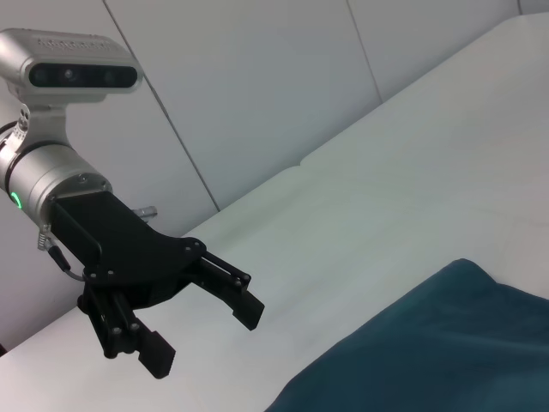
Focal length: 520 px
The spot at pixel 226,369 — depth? Around 51.8 centimetres.
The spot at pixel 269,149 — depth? Around 90.8 centimetres.
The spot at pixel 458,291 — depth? Around 47.1 centimetres.
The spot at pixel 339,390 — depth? Around 43.3 centimetres.
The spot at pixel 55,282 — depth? Around 79.6 centimetres.
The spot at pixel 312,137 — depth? Around 93.9 centimetres.
